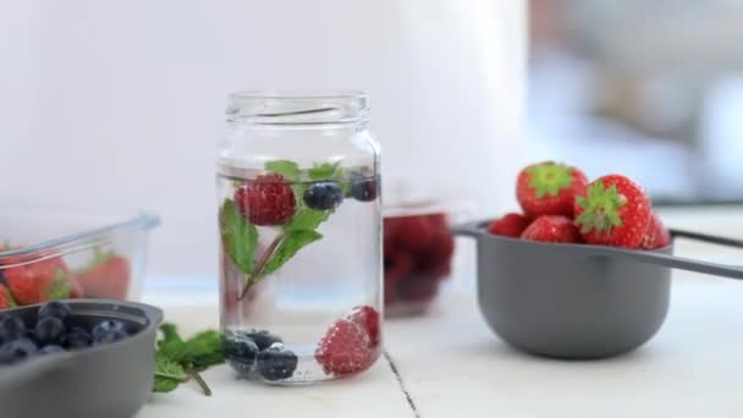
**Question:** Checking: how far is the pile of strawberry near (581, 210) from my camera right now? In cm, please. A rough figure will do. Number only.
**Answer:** 79

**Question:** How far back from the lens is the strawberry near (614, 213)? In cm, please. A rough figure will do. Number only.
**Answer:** 77

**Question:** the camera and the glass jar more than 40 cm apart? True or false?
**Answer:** True.

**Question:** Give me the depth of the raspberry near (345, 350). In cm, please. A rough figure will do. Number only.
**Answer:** 77

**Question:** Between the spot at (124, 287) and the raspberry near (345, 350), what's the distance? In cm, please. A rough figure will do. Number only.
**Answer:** 14

